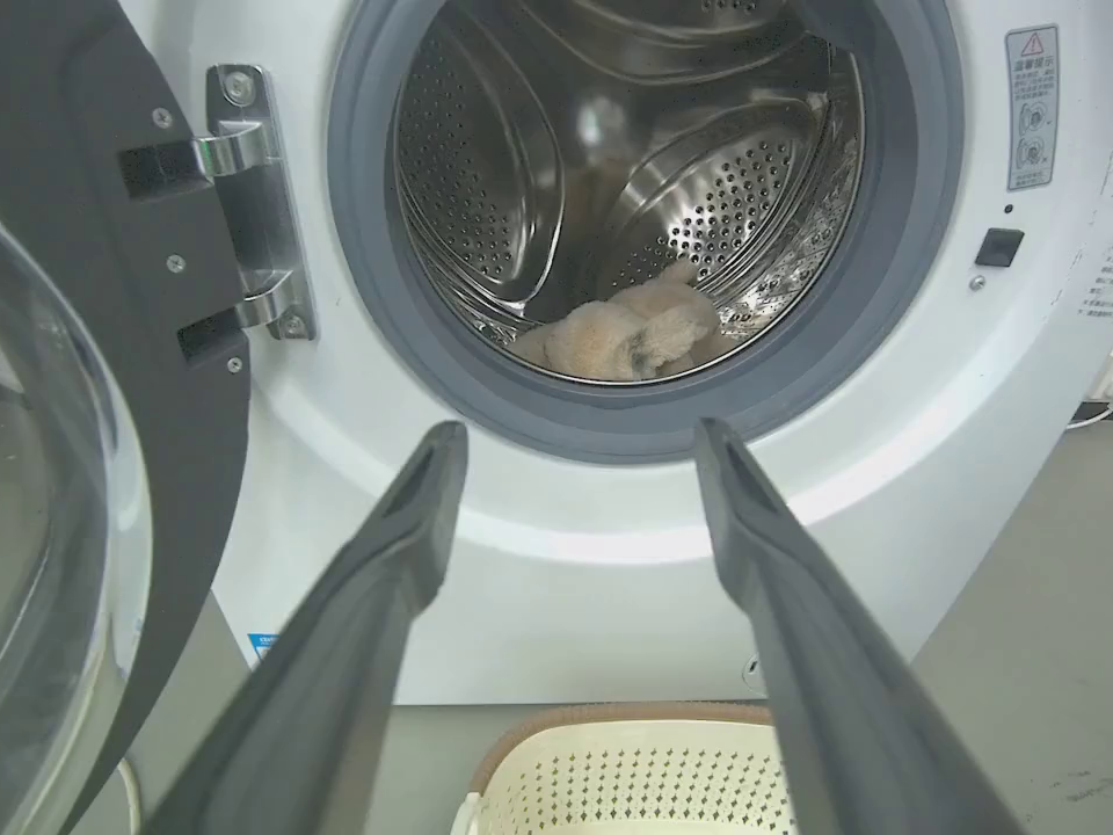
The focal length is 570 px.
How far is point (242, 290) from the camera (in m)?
0.271
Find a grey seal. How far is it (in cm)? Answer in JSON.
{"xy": [906, 231], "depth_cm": 31.4}
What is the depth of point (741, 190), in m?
0.638
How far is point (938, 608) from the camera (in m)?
0.480
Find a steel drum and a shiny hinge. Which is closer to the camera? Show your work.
Steel drum: at (511, 174), depth: about 63.7 cm
Shiny hinge: at (257, 196), depth: about 28.4 cm
Depths: 28.4 < 63.7
Closer to the camera: shiny hinge
